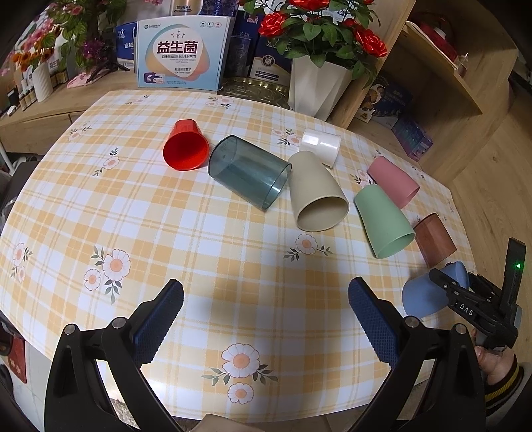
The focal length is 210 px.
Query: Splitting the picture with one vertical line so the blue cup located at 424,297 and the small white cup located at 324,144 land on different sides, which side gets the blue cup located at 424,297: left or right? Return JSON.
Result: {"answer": "right"}
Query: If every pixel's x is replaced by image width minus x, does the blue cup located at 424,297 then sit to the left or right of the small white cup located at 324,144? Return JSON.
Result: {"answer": "left"}
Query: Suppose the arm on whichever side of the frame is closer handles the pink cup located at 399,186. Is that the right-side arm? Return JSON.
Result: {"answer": "yes"}
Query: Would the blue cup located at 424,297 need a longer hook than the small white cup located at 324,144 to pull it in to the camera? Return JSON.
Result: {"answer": "no"}
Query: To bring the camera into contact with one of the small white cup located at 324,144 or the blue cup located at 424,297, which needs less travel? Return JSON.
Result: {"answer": "the blue cup"}
